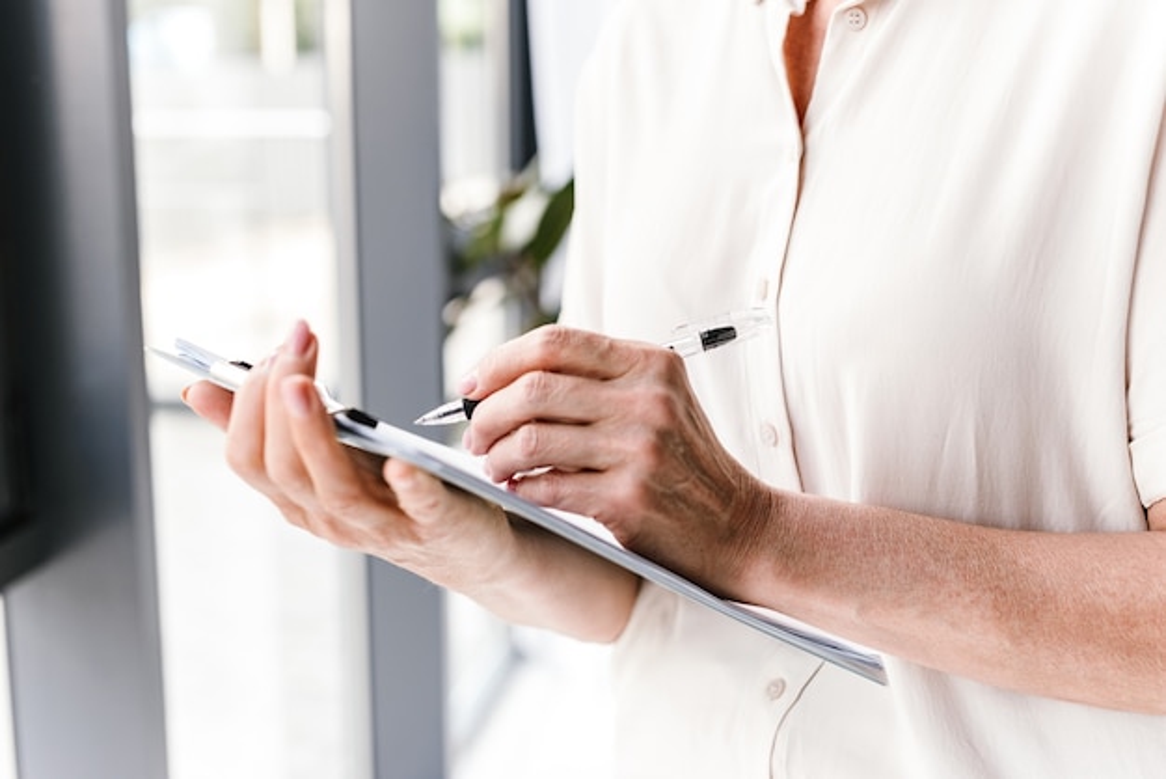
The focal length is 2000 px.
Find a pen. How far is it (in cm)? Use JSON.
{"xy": [682, 347], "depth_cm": 81.4}
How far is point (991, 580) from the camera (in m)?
0.771
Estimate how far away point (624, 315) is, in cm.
92.1
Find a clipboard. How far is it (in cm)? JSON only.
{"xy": [533, 513], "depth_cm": 67.6}
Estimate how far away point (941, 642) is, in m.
0.773
